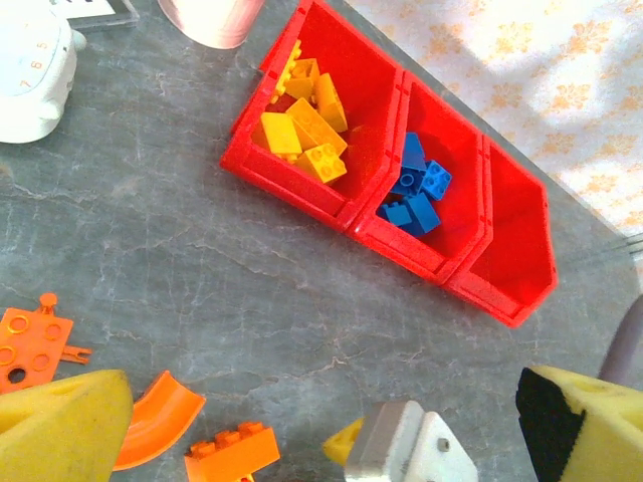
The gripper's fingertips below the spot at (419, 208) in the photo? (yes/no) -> yes
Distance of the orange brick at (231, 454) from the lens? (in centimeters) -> about 23.0 cm
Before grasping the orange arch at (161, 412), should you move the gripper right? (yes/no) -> no
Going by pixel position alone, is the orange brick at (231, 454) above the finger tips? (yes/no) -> no
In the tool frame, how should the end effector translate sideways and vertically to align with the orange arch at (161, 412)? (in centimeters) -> left: 9.4 cm, then down: 12.0 cm
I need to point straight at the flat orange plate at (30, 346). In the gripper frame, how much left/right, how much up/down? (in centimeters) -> left: 15.2 cm, then down: 6.7 cm
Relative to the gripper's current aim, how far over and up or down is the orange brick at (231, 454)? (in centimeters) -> left: 5.2 cm, then down: 14.0 cm
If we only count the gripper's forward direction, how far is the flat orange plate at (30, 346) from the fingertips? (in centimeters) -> about 8.9 cm
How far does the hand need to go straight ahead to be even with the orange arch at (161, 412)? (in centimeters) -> about 9.4 cm
